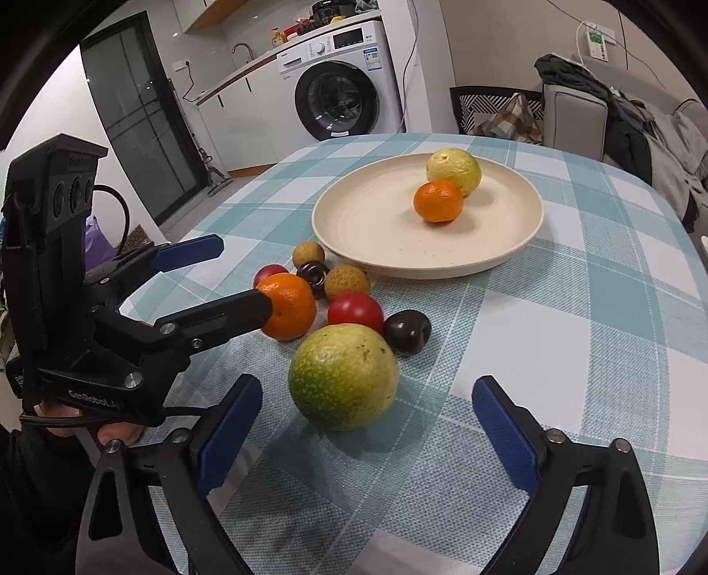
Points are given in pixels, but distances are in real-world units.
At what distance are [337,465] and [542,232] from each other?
0.752 ft

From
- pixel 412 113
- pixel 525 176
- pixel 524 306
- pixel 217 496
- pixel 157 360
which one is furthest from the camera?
pixel 412 113

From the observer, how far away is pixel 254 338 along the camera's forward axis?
0.590 feet

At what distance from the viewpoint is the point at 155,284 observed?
0.273m

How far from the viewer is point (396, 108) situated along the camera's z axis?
3.238 ft

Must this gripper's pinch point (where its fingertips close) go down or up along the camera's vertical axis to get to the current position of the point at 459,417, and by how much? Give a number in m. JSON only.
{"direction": "down", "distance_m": 0.019}

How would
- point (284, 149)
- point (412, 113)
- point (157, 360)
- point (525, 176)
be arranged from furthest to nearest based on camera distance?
point (284, 149)
point (412, 113)
point (525, 176)
point (157, 360)

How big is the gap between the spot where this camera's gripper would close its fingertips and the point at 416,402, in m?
0.028

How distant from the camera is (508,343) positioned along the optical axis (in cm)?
13.9

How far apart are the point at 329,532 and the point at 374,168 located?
309 millimetres

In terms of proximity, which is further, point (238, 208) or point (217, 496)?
point (238, 208)

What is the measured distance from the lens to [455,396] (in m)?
0.128

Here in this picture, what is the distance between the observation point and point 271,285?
0.151 m

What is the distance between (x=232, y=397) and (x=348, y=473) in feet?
0.226

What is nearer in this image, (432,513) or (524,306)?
(432,513)

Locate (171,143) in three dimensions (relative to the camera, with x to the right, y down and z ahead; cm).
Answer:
(-167.3, -137.4, 154.8)

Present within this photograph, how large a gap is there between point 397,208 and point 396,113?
1101 mm

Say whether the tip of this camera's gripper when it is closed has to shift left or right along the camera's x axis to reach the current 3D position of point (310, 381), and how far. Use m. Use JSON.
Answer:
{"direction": "left", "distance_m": 0.023}

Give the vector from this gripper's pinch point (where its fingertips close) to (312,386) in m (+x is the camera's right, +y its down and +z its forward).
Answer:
(-0.023, -0.004, -0.027)

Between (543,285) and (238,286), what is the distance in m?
0.248

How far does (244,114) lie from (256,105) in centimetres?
17.0

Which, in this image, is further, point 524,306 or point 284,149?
point 284,149

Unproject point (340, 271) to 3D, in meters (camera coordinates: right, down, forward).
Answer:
(-0.016, -0.020, 0.166)

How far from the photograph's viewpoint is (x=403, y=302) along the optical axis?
17.5 centimetres

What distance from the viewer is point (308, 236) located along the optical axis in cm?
24.9

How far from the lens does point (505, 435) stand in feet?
0.246

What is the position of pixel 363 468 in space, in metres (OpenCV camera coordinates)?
(-0.002, 0.079, 0.114)
